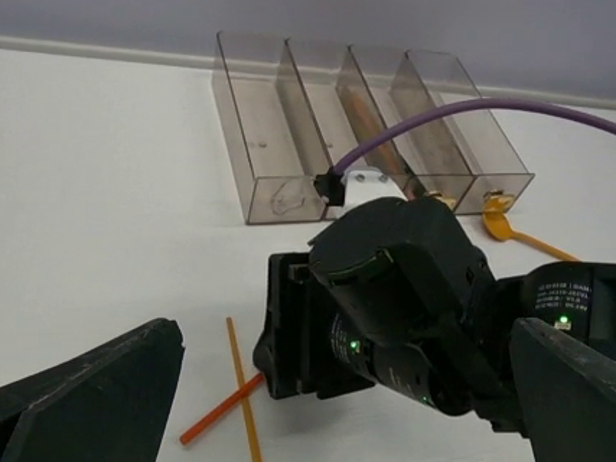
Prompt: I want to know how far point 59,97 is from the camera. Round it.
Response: 0.61 m

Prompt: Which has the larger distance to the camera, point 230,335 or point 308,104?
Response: Point 308,104

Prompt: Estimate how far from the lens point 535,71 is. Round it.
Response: 0.84 m

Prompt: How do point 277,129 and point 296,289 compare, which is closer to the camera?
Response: Point 296,289

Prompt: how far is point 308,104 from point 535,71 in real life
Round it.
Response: 0.42 m

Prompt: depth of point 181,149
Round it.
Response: 0.60 m

